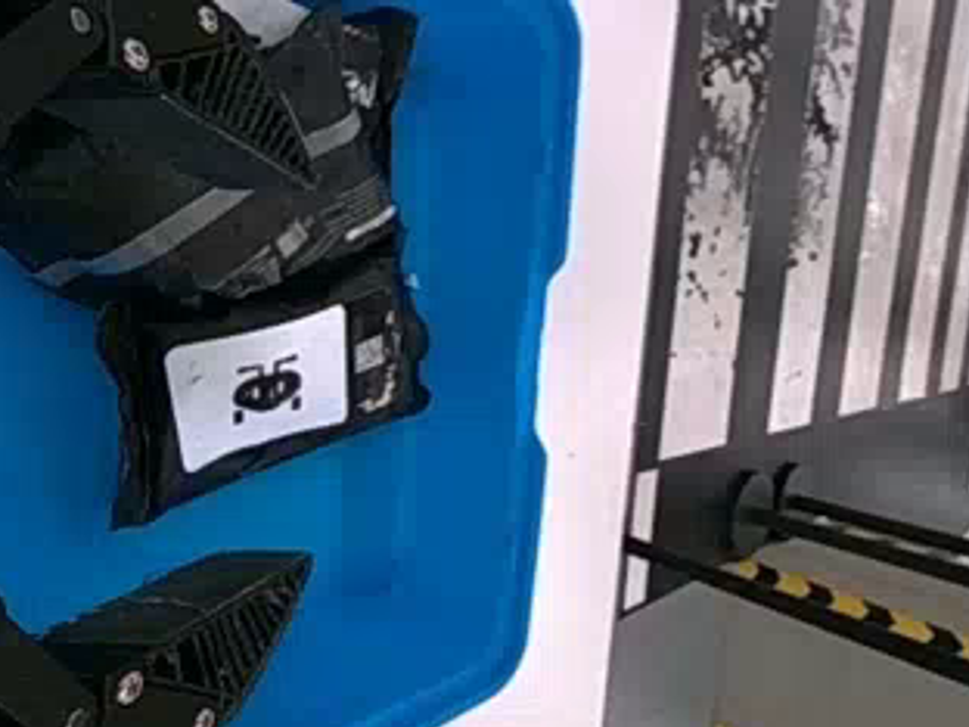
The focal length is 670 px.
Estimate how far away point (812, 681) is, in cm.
224.7
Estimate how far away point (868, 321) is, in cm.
317.0
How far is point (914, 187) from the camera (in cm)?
338.5
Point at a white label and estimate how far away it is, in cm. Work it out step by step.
Pixel: (206, 411)
Endpoints: (174, 412), (345, 368)
Span in pixels = sqrt((345 - 174)^2 + (412 - 368)^2) = 177 px
Real span ≈ 6.2 cm
Depth = focal length * real span / span in pixels = 670 * 6.2 / 177 = 23.5 cm
